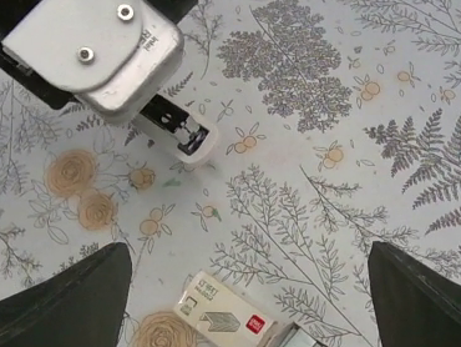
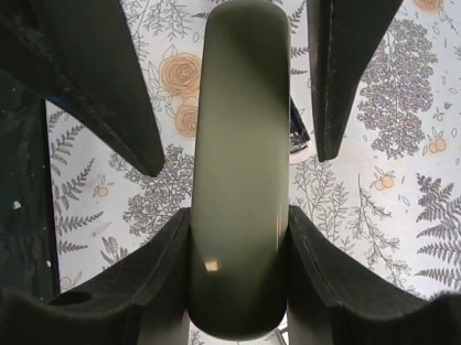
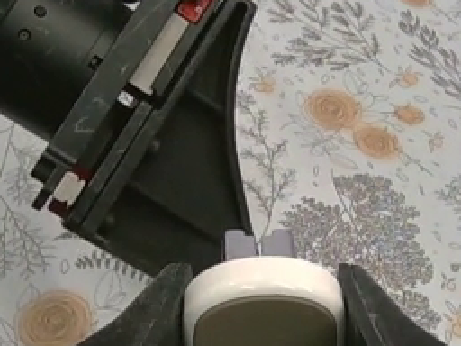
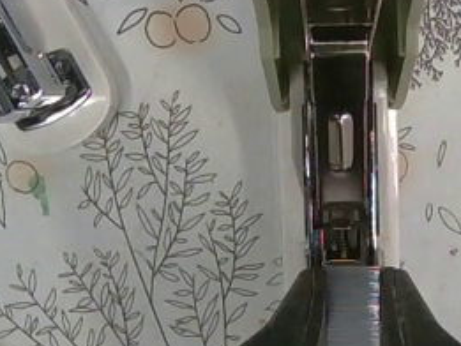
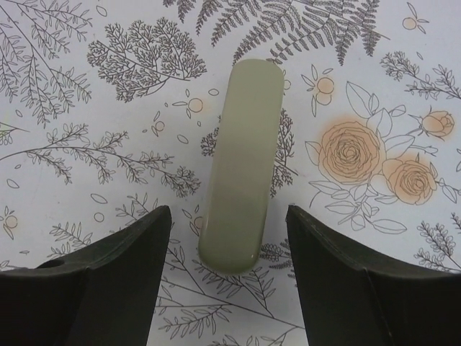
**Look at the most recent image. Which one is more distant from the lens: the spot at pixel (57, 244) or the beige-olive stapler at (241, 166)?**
spot at pixel (57, 244)

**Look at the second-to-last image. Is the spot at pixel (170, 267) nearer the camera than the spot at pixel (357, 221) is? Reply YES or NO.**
NO.

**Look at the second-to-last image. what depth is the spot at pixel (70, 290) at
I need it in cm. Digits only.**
19.1

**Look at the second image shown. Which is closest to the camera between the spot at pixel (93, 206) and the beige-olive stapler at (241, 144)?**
beige-olive stapler at (241, 144)

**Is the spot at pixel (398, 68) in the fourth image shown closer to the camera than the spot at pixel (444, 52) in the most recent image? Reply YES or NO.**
YES.

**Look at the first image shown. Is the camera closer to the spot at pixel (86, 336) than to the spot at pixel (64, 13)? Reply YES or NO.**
YES.

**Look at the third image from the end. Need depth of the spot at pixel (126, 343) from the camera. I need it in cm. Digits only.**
9.9

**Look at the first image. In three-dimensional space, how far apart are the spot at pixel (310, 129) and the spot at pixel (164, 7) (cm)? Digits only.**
18.9

